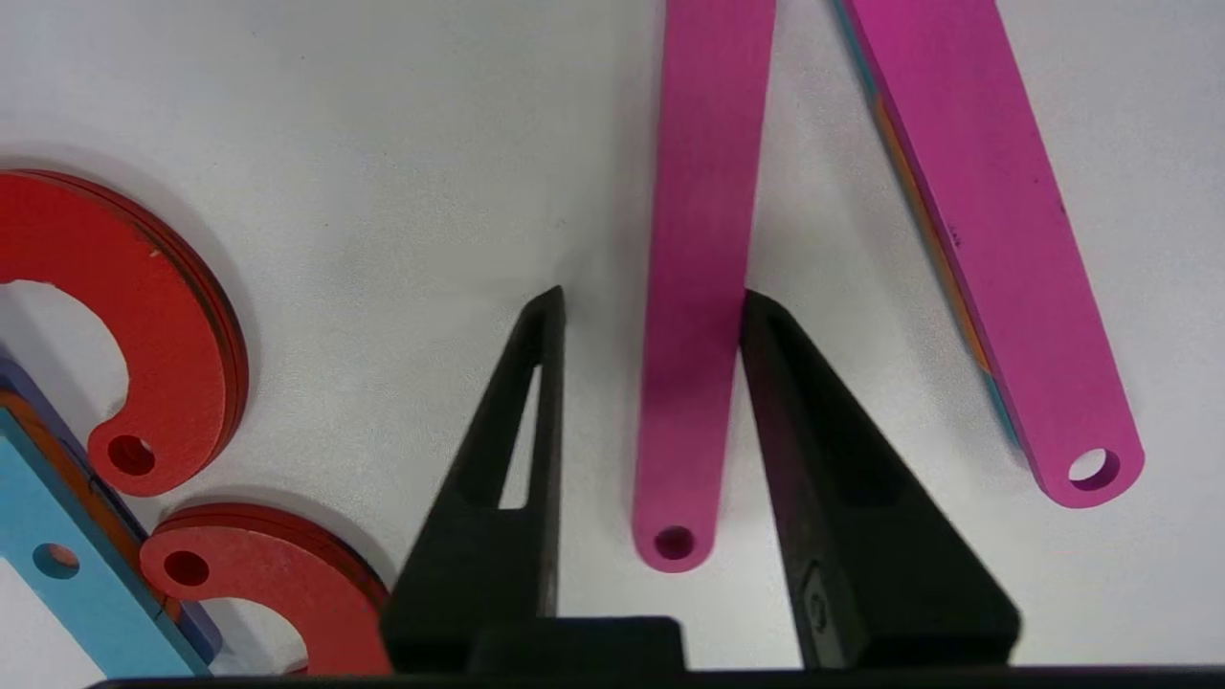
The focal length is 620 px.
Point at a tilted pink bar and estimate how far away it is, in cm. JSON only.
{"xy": [703, 288], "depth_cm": 11.4}
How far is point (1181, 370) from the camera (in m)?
0.128
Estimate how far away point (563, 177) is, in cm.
11.7
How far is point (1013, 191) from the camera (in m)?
0.108
